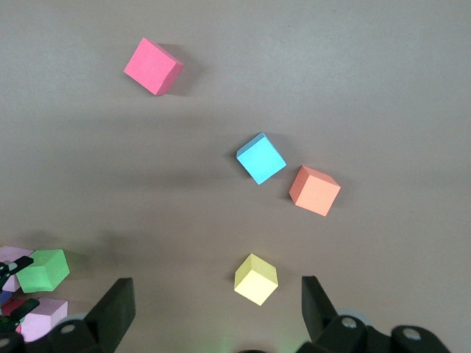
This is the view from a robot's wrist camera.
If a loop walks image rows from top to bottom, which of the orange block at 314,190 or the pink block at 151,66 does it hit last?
the orange block
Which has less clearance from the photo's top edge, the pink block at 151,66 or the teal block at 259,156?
the pink block
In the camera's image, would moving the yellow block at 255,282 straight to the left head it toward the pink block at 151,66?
yes
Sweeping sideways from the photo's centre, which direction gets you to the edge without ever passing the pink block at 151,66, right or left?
right
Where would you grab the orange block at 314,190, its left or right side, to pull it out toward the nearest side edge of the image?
right
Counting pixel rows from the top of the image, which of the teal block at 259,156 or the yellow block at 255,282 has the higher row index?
the yellow block
